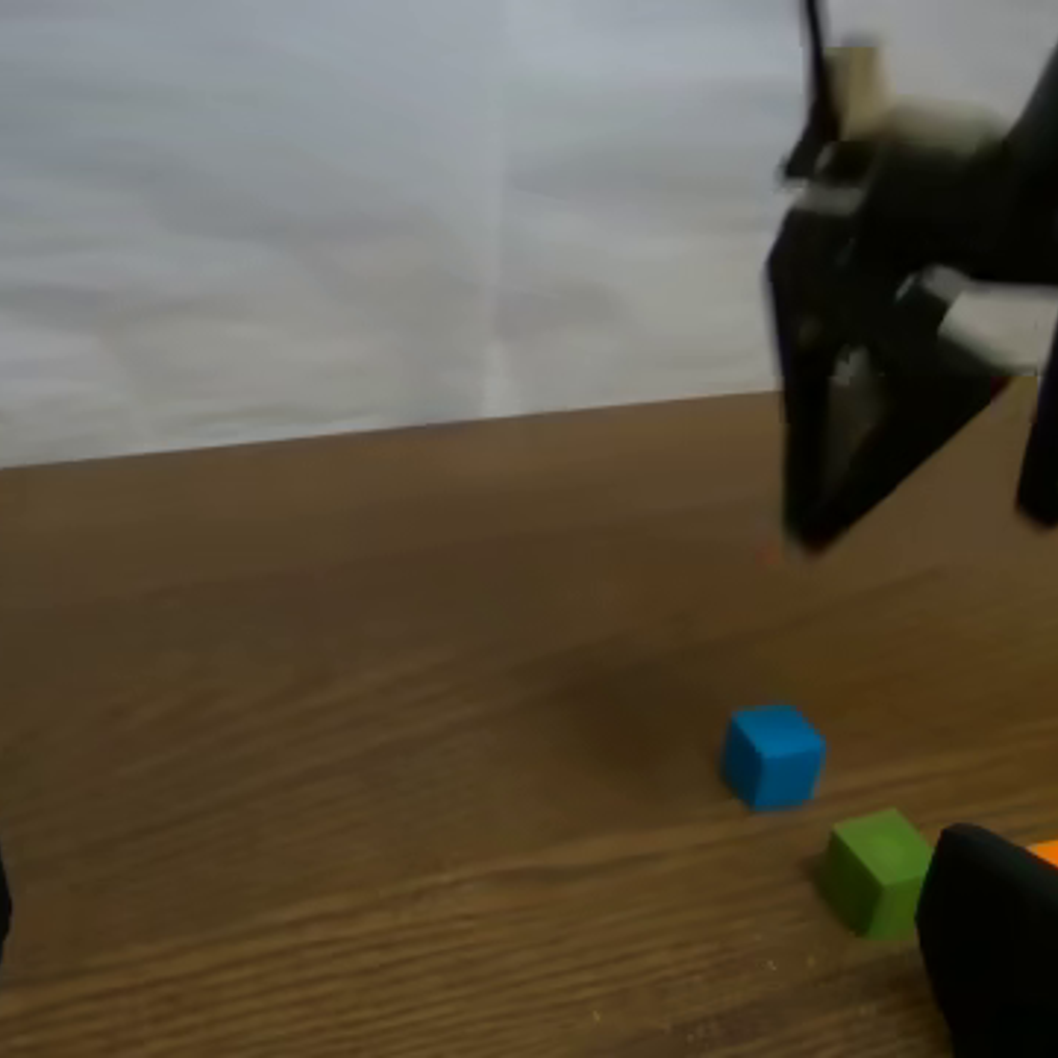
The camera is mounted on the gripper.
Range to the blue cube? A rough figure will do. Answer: 35 centimetres.
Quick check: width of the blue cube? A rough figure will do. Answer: 3 centimetres.
